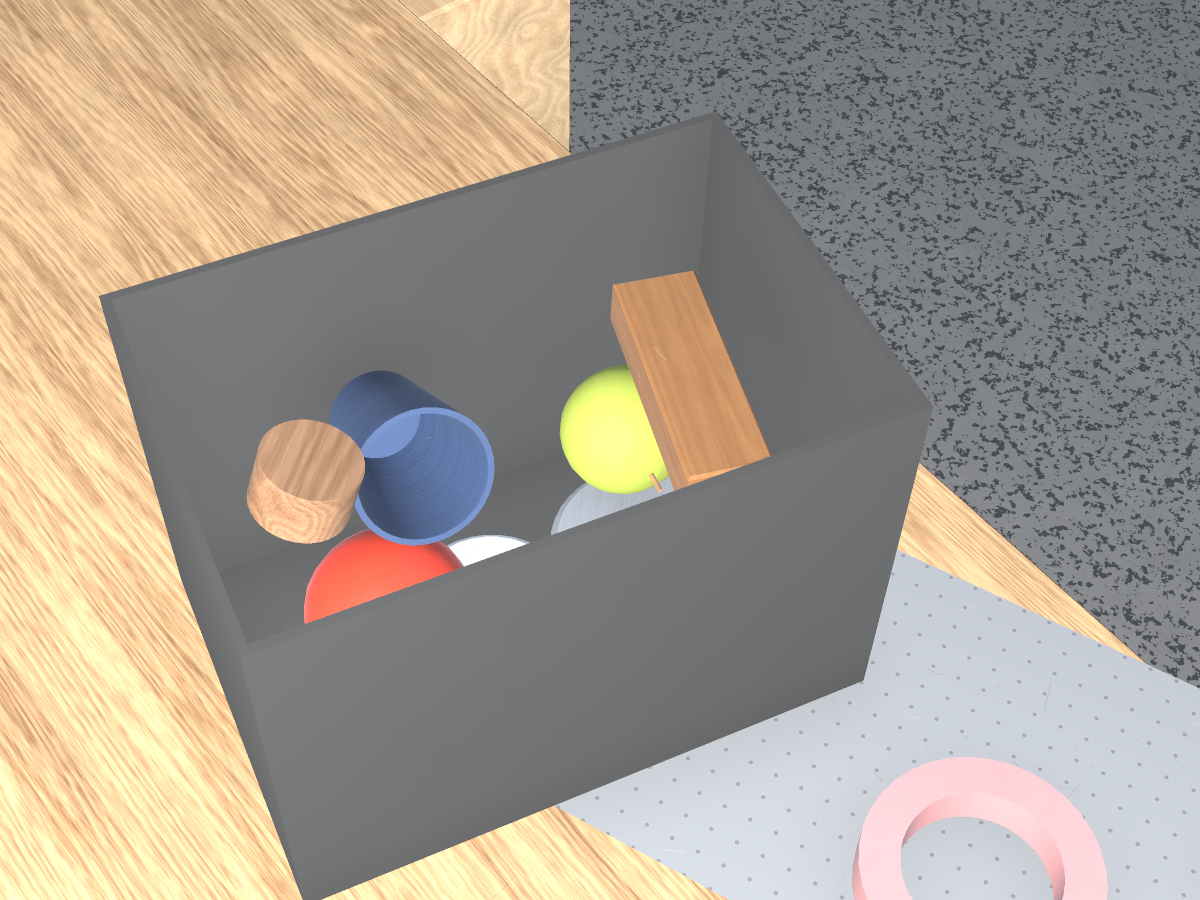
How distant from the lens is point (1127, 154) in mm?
2190

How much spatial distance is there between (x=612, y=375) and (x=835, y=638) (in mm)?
167

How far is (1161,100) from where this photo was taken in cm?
225.2

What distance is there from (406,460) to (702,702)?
0.187 m

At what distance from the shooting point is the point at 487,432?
96.9 centimetres

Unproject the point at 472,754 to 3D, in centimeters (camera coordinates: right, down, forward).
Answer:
(-5.7, 13.6, 80.8)

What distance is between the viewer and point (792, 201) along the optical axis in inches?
83.83

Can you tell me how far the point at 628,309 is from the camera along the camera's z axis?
0.852m

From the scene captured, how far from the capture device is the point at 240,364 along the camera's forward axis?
33.42 inches

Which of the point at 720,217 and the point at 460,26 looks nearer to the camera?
the point at 720,217

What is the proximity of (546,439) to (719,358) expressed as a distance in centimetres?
18.5

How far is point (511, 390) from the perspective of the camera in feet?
3.122

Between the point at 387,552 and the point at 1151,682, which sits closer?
the point at 387,552

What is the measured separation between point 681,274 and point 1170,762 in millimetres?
344

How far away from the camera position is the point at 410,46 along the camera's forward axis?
123.1 centimetres

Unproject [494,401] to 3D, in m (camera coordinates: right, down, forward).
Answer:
(-0.055, -0.025, 0.952)

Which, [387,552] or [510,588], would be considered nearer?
[510,588]
